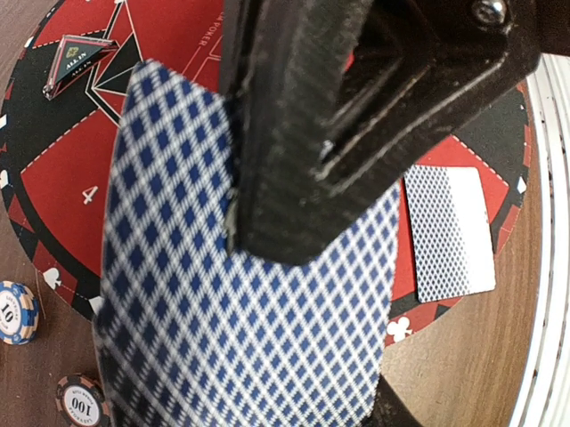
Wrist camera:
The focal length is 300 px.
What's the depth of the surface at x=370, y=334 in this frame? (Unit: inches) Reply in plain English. Maybe 2.5 inches.
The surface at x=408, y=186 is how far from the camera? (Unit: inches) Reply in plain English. It's roughly 6.8 inches from the lens.
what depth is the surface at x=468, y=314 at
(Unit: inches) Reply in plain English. Roughly 6.5 inches from the viewpoint.
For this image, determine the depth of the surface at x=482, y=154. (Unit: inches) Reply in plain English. It's roughly 7.4 inches from the lens.
